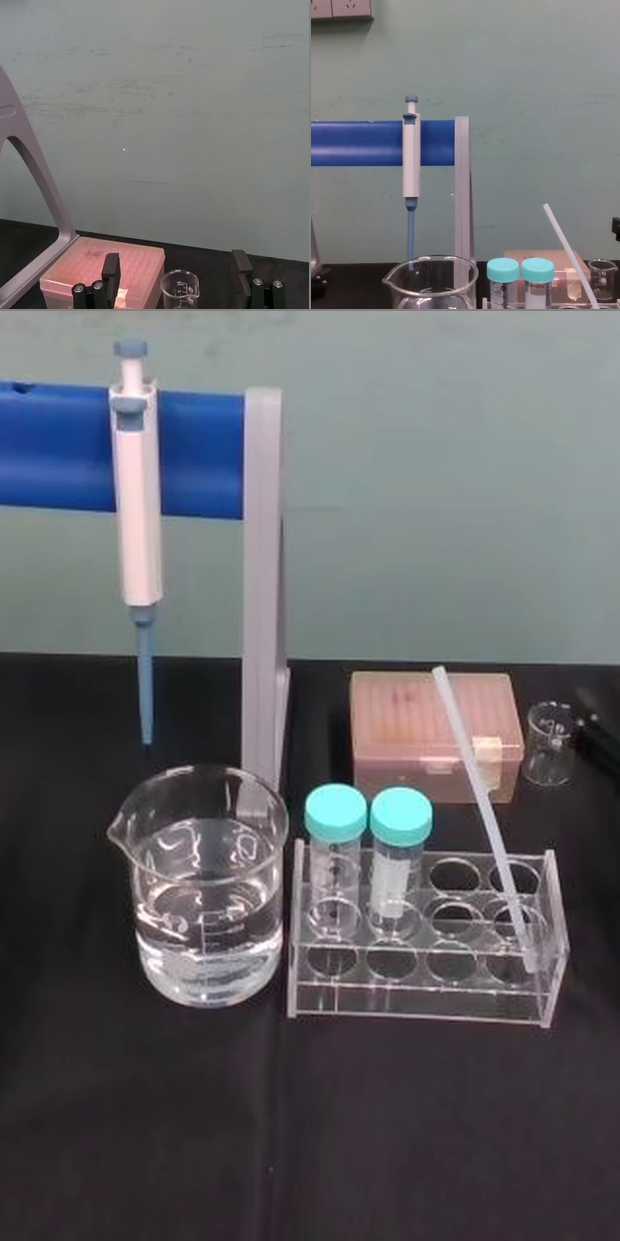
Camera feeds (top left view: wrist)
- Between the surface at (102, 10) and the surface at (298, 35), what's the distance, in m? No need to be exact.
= 0.41
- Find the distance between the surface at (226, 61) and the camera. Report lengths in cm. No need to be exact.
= 57
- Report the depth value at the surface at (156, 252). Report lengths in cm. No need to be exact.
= 32
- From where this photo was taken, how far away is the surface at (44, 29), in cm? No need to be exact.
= 67
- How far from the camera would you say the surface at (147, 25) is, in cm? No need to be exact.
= 60
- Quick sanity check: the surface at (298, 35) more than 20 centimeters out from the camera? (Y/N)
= Y
